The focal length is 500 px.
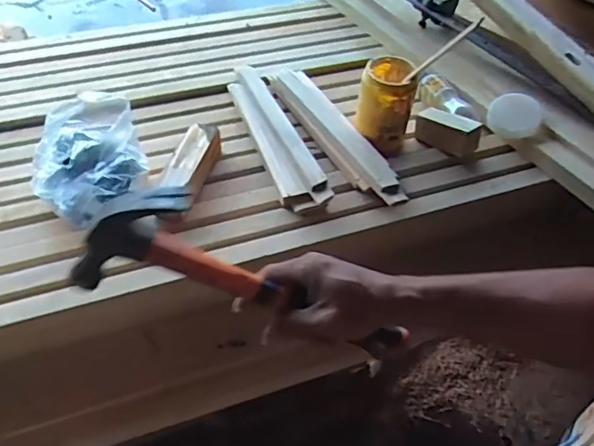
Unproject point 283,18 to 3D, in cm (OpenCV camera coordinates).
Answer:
(-3.2, -46.6, 114.1)

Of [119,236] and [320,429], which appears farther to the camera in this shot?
[320,429]

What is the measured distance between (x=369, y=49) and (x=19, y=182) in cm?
73.5

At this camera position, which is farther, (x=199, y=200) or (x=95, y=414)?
(x=199, y=200)

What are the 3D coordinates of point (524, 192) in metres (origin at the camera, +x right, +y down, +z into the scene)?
(0.382, -0.051, 0.844)

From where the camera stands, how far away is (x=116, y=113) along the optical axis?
2.695 ft

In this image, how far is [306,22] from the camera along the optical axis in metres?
1.14

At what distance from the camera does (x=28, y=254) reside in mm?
742

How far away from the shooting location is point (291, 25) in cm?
112.4

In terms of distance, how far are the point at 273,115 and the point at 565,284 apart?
1.905ft

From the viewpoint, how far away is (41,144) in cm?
79.2

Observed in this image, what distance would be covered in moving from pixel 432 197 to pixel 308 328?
448 mm

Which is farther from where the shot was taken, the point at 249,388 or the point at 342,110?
the point at 342,110

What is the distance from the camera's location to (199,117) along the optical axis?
0.95 meters

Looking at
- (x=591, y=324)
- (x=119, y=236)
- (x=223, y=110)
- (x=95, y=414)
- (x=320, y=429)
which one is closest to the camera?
(x=119, y=236)

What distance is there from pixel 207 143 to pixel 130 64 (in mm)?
330

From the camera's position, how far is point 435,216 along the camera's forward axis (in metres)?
0.82

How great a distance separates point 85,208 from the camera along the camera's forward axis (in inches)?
29.87

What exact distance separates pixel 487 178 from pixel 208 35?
2.134 ft

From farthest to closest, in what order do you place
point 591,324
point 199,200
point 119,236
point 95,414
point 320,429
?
1. point 320,429
2. point 199,200
3. point 95,414
4. point 591,324
5. point 119,236

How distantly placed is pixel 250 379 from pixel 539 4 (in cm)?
90.5

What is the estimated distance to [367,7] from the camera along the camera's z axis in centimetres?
109.7

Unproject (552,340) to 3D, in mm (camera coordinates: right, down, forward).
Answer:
(240, 111, 471)
